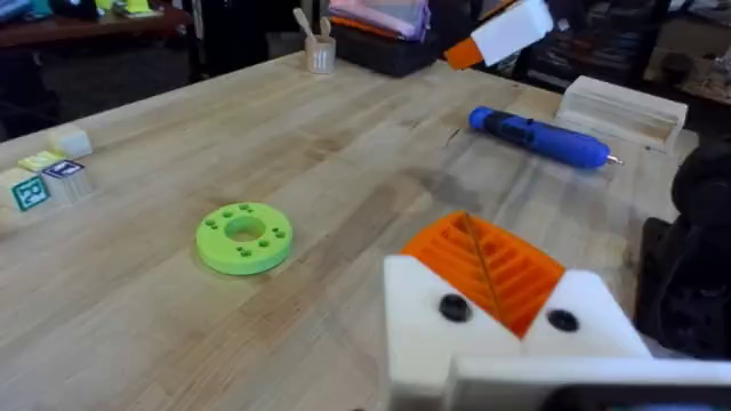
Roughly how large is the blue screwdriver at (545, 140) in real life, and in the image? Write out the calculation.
Real size ~ 24.2 cm
Endpoints: (469, 119), (622, 162)
Size in the image = sqrt((622 - 469)**2 + (162 - 119)**2) = 159 px
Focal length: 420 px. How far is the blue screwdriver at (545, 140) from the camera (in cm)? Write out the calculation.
Distance from the camera = focal length * real size / size in the image = 420 * 24.2 / 159 = 63.9 cm
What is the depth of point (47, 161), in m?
0.43
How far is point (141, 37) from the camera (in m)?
2.99
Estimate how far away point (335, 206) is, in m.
0.47
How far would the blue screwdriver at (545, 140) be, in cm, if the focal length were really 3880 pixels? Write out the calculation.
Distance from the camera = focal length * real size / size in the image = 3880 * 24.2 / 159 = 590.5 cm
